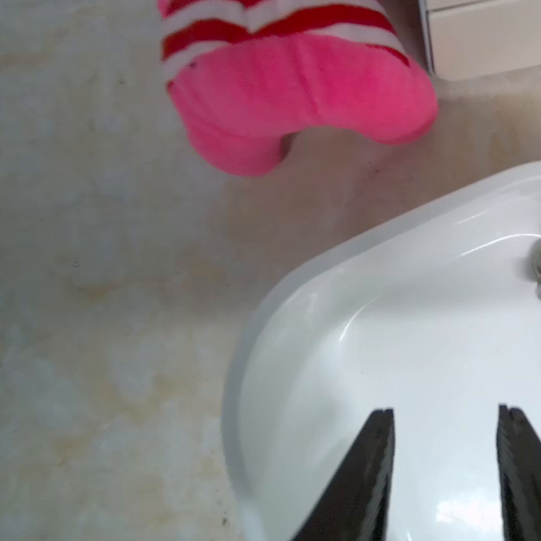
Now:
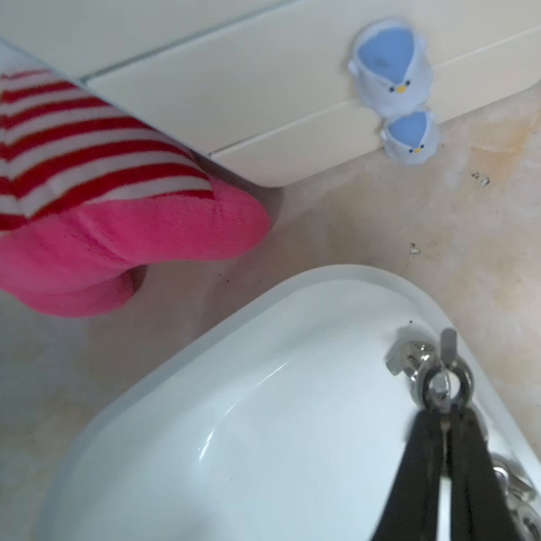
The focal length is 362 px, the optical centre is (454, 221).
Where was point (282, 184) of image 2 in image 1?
[452, 78]
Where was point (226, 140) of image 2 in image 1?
out of view
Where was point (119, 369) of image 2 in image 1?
[256, 238]
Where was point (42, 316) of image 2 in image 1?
[180, 167]
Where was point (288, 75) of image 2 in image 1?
out of view
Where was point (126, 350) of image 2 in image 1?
[264, 220]
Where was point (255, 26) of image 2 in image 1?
out of view
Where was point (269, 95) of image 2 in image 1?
out of view
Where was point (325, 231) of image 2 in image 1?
[488, 140]
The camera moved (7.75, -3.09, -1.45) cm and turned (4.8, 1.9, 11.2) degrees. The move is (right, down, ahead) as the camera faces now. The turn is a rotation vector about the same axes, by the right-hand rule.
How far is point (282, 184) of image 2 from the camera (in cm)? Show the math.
Same point in image 1: (452, 78)
Lens distortion: small, but non-square pixels can throw off triangulation
Depth: about 19.9 cm
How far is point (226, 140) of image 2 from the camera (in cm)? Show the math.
Same point in image 1: out of view, so can't triangulate
Depth: about 14.7 cm
